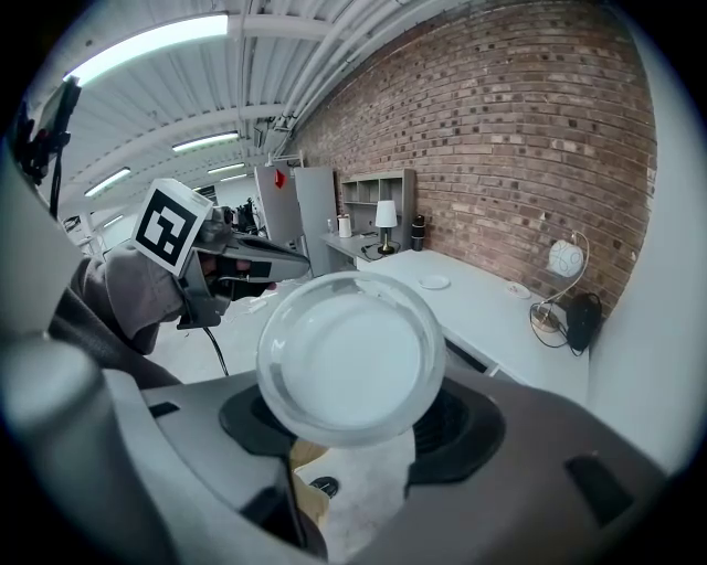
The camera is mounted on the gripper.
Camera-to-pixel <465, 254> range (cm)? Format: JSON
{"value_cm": 96.7}
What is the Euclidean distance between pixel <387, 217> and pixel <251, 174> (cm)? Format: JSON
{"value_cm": 597.5}
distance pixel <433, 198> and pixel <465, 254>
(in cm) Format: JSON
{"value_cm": 44.0}
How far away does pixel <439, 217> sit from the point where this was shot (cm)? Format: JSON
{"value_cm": 104.0}
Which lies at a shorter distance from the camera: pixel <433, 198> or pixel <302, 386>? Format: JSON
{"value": "pixel <302, 386>"}
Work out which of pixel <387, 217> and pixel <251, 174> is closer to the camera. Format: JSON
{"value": "pixel <387, 217>"}
